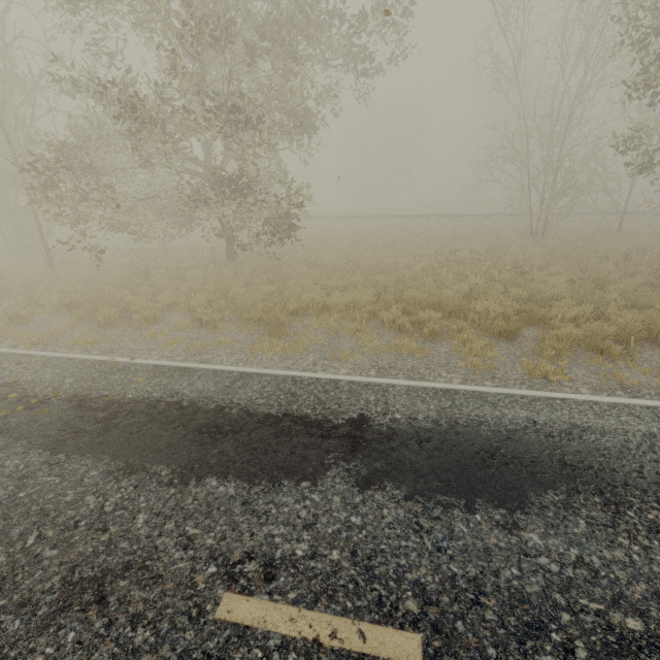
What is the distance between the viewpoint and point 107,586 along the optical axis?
267 cm

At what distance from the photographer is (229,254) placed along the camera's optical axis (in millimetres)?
14891

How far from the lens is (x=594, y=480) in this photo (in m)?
3.54

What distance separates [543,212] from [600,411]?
17.0 meters

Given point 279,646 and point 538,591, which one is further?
point 538,591

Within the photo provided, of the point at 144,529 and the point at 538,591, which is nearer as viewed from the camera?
the point at 538,591

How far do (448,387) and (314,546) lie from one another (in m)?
3.37

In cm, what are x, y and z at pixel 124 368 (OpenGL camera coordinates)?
(-387, -73, -621)

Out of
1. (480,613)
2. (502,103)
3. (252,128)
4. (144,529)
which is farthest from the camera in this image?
(502,103)

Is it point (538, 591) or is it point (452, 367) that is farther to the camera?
point (452, 367)

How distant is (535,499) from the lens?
3326 mm

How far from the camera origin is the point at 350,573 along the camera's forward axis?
2.72 meters

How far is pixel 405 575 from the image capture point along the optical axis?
2691 millimetres

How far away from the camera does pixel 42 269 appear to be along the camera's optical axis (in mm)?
14727

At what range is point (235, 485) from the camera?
3574 mm

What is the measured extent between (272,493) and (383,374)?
3150 mm

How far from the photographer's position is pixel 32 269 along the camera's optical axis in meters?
14.6

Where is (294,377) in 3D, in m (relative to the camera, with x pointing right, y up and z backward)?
(-0.62, -0.84, -5.77)

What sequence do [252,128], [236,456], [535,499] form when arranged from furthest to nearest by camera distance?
[252,128] > [236,456] > [535,499]

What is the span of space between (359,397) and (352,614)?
2898 millimetres

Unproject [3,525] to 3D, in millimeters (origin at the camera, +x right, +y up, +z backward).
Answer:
(-3158, -1891, -3193)

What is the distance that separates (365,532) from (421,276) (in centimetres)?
996

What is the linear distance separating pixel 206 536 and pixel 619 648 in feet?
10.5
